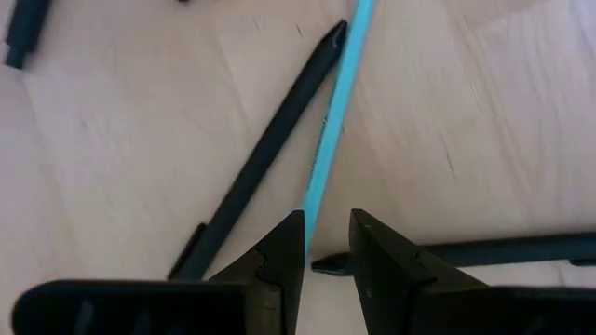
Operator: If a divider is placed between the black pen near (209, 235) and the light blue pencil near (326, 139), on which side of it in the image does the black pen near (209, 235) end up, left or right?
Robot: Left.
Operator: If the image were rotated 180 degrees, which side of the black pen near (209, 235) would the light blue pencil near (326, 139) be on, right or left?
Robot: Left.
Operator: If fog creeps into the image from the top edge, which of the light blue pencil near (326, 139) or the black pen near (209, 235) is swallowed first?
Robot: The light blue pencil.
